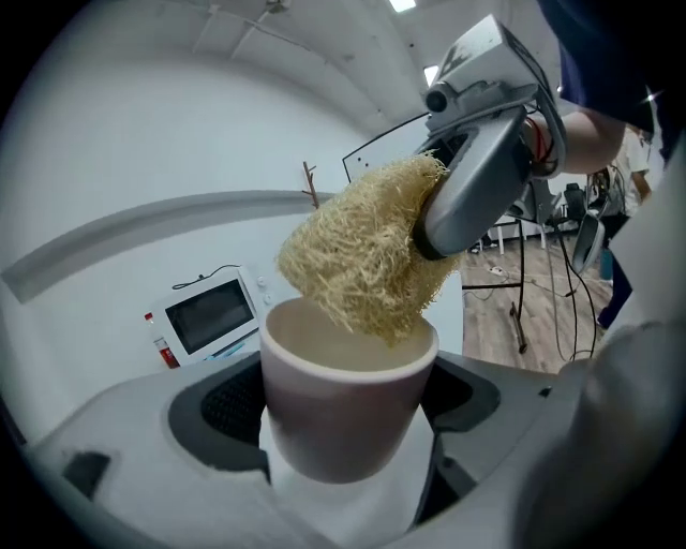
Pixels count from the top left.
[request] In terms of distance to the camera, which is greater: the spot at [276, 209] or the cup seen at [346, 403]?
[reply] The spot at [276, 209].
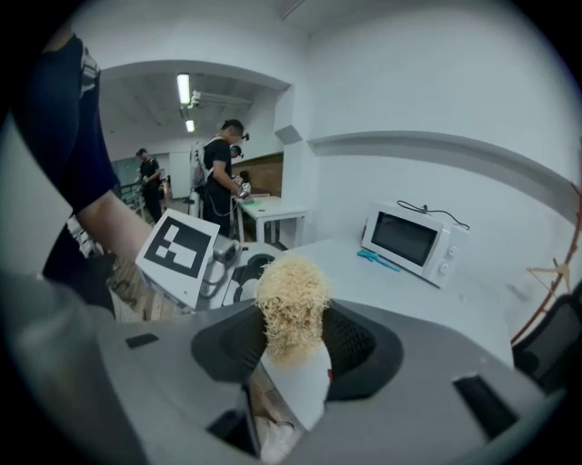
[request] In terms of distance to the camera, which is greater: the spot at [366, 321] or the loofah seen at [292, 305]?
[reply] The loofah seen at [292, 305].
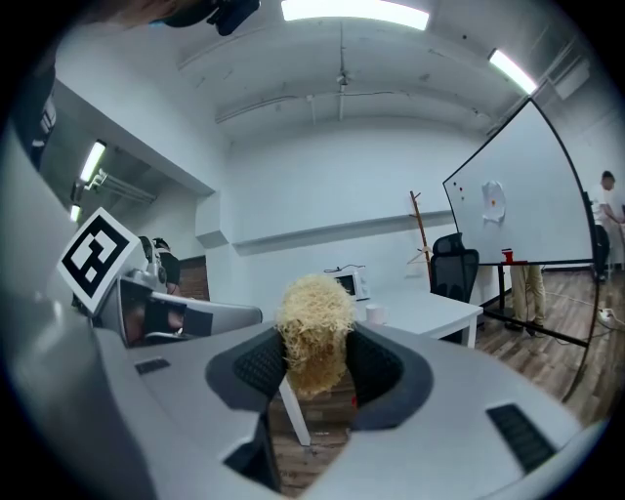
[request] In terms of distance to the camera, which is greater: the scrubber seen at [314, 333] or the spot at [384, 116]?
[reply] The spot at [384, 116].
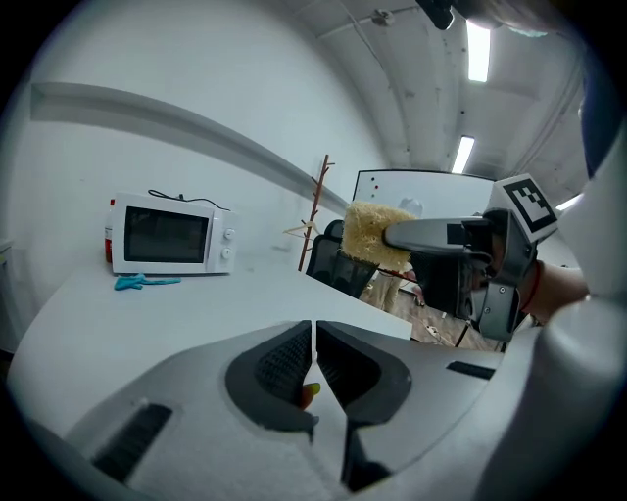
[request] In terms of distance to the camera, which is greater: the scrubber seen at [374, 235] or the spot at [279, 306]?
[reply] The spot at [279, 306].
